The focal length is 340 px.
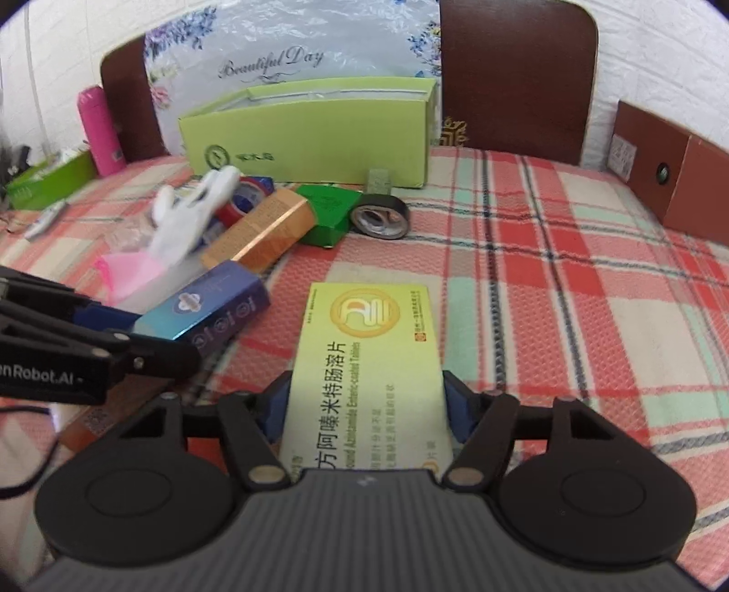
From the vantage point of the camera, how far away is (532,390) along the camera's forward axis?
0.516ft

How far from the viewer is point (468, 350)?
0.592 feet

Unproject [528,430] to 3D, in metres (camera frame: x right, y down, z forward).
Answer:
(0.044, 0.037, 0.078)

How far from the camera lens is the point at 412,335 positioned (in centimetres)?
14.9

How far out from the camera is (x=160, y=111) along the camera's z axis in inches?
18.14

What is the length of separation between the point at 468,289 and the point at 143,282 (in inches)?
9.53

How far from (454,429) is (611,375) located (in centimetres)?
12.5

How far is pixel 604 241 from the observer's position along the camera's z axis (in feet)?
0.816

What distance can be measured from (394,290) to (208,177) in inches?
9.57

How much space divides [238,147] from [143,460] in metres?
0.347

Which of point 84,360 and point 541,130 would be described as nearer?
point 84,360

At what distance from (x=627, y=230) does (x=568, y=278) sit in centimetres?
12.6

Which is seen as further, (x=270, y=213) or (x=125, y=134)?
(x=125, y=134)

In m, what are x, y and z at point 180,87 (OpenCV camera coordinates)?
(-0.308, -0.346, 0.426)

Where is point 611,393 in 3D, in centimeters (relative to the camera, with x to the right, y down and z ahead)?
(14.1, 5.6, 14.9)

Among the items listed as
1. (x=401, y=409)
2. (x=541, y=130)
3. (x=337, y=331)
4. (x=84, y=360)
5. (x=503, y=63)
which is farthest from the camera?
(x=541, y=130)

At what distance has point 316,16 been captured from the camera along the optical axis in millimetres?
335

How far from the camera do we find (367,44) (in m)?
0.355

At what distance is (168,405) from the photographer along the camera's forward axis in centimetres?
7.7

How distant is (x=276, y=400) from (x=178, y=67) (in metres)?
0.574

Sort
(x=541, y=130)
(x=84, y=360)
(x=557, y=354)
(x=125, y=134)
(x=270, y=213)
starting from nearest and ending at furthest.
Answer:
(x=84, y=360)
(x=557, y=354)
(x=270, y=213)
(x=541, y=130)
(x=125, y=134)

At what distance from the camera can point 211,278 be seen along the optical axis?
18.1 cm

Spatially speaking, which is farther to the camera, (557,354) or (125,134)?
(125,134)
